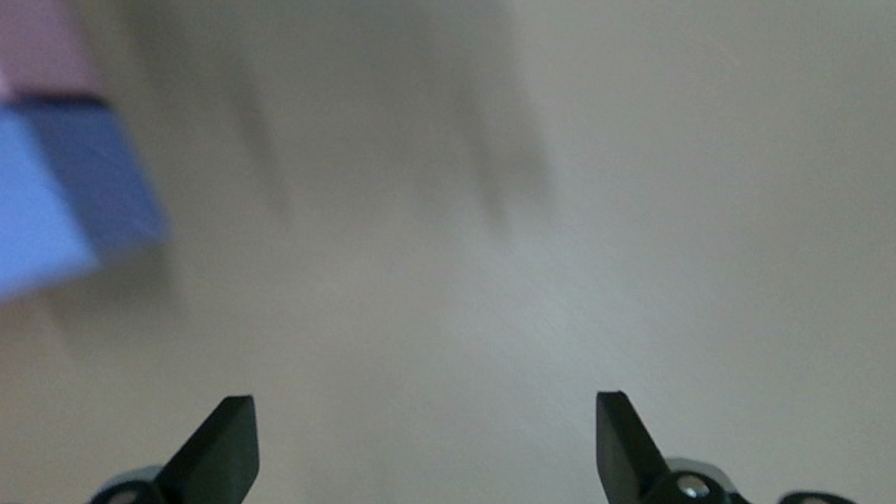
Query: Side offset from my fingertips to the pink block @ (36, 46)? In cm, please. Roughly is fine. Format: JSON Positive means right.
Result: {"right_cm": -15}
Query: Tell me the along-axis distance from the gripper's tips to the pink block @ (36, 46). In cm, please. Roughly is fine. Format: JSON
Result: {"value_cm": 7}
